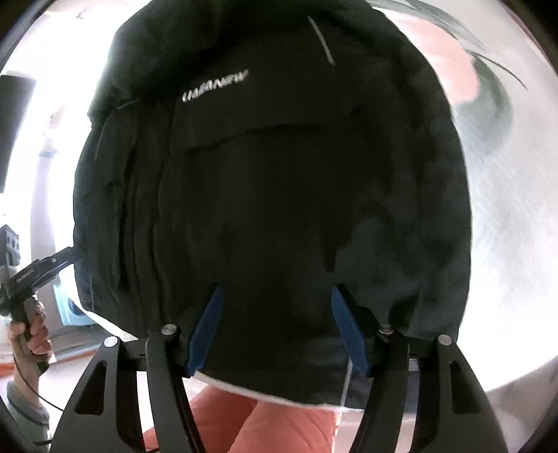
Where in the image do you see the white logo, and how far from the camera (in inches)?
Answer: (219, 83), 6.5 inches
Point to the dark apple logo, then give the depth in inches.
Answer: I can't see the dark apple logo here.
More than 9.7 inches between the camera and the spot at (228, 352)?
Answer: no
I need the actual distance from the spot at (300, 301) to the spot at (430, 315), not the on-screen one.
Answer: That's roughly 3.7 inches.
